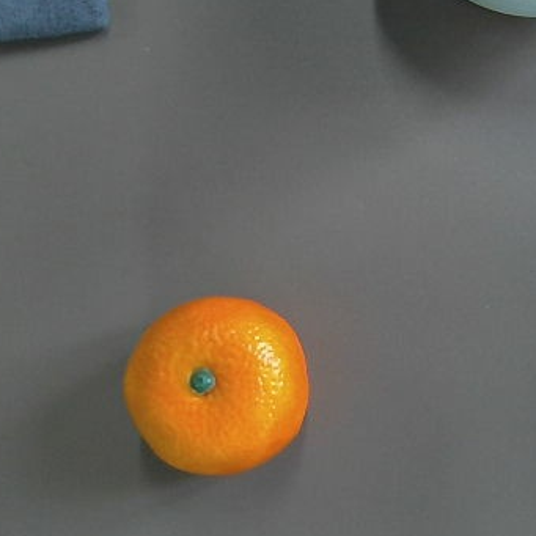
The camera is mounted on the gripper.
the orange real width: 7.0cm.
